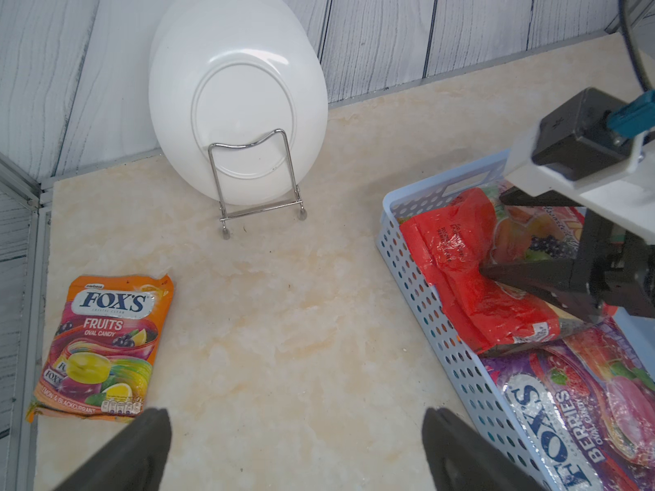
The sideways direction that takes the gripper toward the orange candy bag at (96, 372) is left.
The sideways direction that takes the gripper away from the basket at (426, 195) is left.
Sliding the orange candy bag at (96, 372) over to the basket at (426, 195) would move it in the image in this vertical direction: up.
